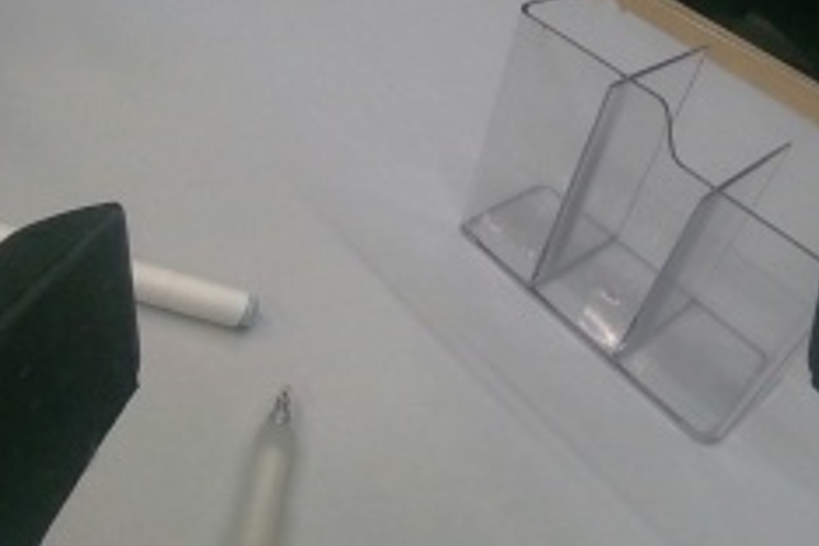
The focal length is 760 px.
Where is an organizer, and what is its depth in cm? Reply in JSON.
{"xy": [663, 187], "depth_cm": 23.2}
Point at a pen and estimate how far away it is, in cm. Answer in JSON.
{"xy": [173, 292], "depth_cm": 25.3}
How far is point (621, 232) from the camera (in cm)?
24.9
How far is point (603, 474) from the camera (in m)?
0.240
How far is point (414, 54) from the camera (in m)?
0.423
